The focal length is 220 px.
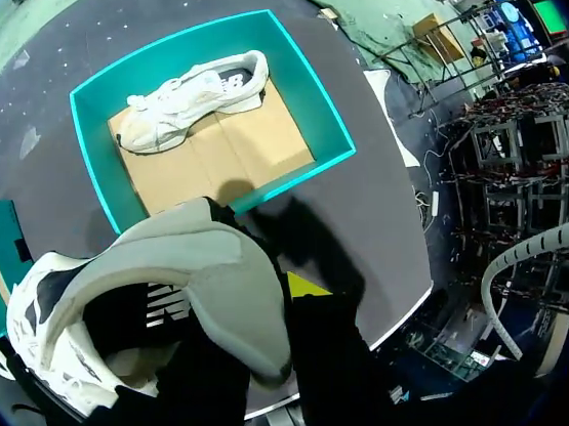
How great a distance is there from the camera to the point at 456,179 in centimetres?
184.1

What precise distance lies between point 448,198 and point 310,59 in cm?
220.8

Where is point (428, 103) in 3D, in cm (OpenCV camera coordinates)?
(148.9, -106.5, 165.4)

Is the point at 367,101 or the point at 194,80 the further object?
the point at 367,101

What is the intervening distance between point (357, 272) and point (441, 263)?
2.098 meters

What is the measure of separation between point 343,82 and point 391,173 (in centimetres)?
27.0

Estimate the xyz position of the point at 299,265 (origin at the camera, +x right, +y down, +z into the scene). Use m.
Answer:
(0.034, 0.115, 0.465)

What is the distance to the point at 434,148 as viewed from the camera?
5.626 ft

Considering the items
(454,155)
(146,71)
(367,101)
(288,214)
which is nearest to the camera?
(146,71)

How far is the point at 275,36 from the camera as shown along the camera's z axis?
29.1 centimetres

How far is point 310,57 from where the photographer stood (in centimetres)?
42.9

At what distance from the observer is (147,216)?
13.83 inches

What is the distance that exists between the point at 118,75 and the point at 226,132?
0.234m

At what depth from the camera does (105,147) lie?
0.870 feet

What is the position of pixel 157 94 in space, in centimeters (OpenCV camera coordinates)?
(-19.5, -18.0, 25.7)

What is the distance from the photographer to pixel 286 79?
1.167 ft

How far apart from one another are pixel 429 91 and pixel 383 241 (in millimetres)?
1578

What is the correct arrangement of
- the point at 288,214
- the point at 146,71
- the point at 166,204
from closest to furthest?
the point at 146,71, the point at 166,204, the point at 288,214

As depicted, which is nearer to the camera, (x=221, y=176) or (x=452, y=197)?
(x=221, y=176)

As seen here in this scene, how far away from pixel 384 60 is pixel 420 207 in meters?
1.351

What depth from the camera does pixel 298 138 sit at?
0.431m

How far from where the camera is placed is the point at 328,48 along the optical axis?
0.443m
